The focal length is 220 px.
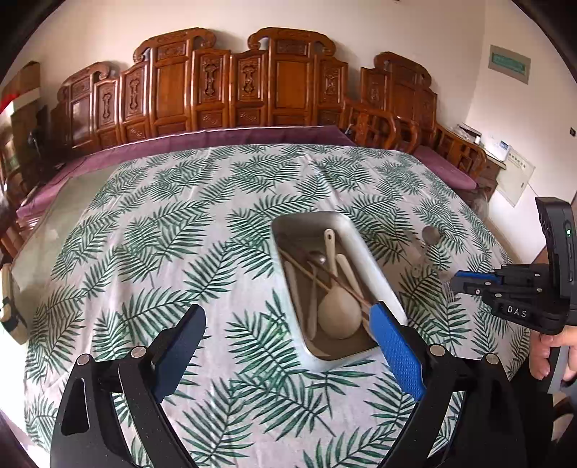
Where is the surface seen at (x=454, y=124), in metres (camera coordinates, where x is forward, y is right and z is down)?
(1.341, 1.489, -1.085)

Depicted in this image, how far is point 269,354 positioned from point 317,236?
0.201 m

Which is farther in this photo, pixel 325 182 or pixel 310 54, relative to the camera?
pixel 310 54

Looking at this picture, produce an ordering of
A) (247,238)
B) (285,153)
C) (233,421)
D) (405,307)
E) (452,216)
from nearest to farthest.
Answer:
(233,421) < (405,307) < (247,238) < (452,216) < (285,153)

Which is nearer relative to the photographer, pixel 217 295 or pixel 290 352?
pixel 290 352

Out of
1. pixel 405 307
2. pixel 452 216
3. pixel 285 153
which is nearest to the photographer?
pixel 405 307

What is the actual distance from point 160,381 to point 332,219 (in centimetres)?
31.2

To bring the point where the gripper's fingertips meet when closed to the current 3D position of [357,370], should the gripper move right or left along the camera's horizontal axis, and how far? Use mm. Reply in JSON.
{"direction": "right", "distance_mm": 82}

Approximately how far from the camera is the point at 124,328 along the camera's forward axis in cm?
21.8

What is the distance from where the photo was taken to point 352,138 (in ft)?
3.604

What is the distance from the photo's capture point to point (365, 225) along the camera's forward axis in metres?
0.406

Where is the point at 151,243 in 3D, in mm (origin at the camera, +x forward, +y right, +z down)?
(327, -232, -3)

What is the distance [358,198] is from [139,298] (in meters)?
0.462

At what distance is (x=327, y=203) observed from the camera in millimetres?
443

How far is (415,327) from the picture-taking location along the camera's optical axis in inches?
10.30

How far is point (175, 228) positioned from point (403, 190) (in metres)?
0.549

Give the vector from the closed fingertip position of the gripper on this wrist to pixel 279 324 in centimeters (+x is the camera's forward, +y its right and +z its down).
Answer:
(12.8, -1.0, 6.3)

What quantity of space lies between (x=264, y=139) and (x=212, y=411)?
1056 millimetres

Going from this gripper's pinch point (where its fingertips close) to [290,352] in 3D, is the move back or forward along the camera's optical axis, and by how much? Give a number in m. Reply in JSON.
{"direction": "forward", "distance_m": 0.104}

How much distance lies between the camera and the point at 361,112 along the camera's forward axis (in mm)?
973

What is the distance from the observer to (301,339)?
199 millimetres

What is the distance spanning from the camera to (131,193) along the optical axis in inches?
16.80

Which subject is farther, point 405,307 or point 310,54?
point 310,54

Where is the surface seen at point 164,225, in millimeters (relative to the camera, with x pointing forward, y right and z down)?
(354, -222, -34)

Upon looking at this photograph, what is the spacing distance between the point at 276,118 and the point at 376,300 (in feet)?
3.967

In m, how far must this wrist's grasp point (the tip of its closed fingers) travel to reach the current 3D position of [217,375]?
0.153

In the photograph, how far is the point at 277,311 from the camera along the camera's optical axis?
271 mm
